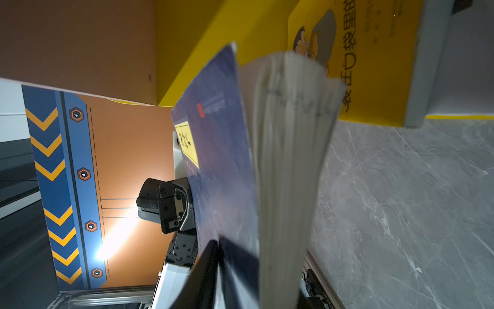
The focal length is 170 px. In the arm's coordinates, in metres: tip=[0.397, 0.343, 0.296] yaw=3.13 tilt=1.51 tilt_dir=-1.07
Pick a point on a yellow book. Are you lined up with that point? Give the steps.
Yellow book: at (374, 53)
Where the gripper would land, going straight down: right of the picture
Error right in the picture ≈ 0.051 m (measured in the arm's xy plane; from this camera angle, the point appears left of the landing spot)
Error up in the picture ≈ 0.113 m
Picture right, in the arm's axes = (cos(yaw), sin(yaw)) = (cos(3.13), sin(3.13)) = (-1.000, 0.012)
Picture up, in the arm's axes = (-sin(yaw), cos(yaw)) = (-0.012, -1.000)
Move = error right * picture right + error up * picture up = 0.051 * (-1.000, 0.012) + 0.113 * (-0.012, -1.000) = (-0.052, -0.112) m
New position = tip + move = (0.397, 0.343) + (-0.052, -0.112) = (0.345, 0.231) m
Distance to move = sqrt((-0.052)^2 + (-0.112)^2) = 0.123 m
Lined up (within 0.02 m)? 0.123 >= 0.02, so no
